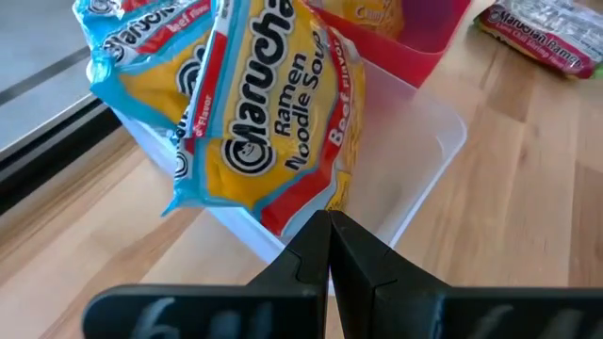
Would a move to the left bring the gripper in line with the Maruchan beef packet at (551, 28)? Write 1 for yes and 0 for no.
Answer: 0
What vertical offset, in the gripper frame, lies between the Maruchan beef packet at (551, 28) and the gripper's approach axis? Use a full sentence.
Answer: Aligning the fingers with the Maruchan beef packet at (551, 28), as seen in the wrist camera, takes a vertical move of 8.9 centimetres up.
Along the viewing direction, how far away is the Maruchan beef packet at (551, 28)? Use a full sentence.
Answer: The Maruchan beef packet at (551, 28) has a depth from the camera of 31.7 centimetres.
